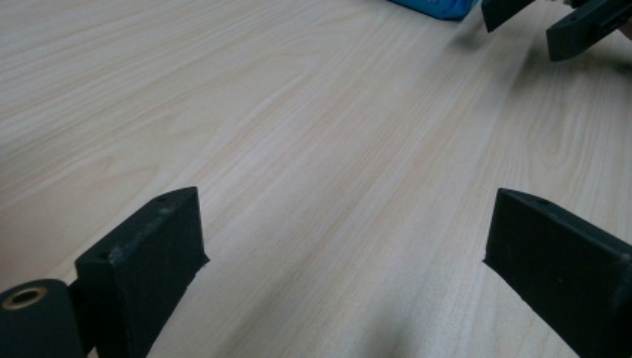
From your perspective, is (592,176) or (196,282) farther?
(592,176)

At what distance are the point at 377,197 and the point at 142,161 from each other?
0.117 metres

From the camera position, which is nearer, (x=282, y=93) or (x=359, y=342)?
(x=359, y=342)

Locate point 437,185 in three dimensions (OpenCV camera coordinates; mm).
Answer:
(63, 3, 169)

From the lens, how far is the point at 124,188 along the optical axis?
14.7 cm

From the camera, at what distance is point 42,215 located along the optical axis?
0.135 meters

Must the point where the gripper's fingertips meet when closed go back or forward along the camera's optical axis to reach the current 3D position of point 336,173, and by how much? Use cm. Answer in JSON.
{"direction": "forward", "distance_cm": 5.3}

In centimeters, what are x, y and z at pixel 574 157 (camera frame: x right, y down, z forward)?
(15.6, -1.3, 19.4)

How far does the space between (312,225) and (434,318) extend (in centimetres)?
6.2

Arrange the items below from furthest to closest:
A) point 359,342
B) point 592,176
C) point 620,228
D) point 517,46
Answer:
point 517,46
point 592,176
point 620,228
point 359,342

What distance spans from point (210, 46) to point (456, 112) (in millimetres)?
172

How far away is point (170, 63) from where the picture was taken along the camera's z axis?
0.208 m

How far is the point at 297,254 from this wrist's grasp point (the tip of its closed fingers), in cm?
3.8

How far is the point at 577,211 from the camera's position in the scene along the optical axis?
16.8 centimetres

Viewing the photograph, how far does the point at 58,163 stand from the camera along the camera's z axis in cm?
15.2

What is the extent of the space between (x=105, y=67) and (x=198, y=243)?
0.170 m

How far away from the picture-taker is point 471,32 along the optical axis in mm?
280

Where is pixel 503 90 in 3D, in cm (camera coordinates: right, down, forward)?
(13.4, -6.4, 23.1)

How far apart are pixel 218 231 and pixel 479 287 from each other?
114 millimetres

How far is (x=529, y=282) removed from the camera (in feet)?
0.254

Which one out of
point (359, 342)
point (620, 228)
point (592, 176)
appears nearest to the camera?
point (359, 342)

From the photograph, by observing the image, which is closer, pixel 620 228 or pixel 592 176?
pixel 620 228

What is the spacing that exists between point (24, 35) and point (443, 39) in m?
0.301

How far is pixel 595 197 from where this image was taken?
17.5 cm

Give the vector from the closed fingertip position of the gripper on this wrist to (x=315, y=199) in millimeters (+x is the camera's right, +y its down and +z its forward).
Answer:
(-10, 2, 42)

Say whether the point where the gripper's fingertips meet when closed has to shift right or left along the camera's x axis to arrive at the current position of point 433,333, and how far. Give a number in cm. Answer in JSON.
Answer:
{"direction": "right", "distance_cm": 3.5}

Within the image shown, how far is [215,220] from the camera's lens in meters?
0.143
